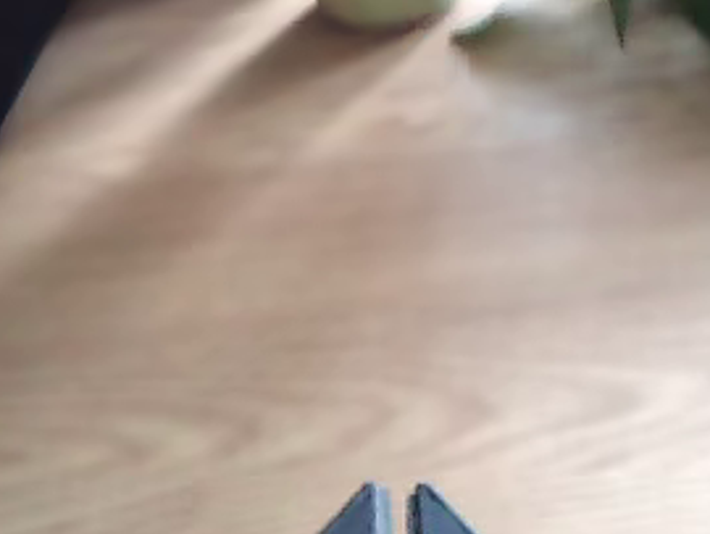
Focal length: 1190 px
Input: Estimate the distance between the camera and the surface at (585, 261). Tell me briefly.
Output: The depth of the surface at (585, 261) is 14.1 inches.
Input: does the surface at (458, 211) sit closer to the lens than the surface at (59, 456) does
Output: No.
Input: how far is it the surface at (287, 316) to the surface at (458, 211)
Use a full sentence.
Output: From the surface at (287, 316) to the surface at (458, 211) it is 2.7 inches.
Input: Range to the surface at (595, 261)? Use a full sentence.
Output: The distance from the camera to the surface at (595, 261) is 14.1 inches.
